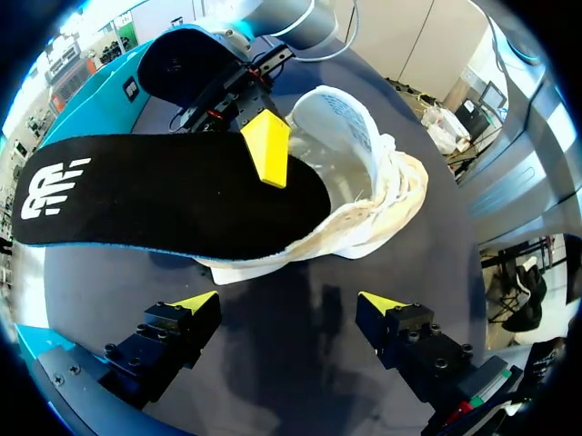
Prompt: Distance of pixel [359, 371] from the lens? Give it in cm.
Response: 16.3 centimeters

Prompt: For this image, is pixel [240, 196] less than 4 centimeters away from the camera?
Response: no

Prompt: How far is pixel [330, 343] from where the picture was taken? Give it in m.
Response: 0.176 meters

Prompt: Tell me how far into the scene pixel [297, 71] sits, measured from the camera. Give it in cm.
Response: 35.3 centimeters

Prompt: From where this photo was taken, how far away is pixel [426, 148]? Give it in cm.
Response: 29.3 centimeters

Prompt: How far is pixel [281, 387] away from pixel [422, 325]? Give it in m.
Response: 0.177 meters

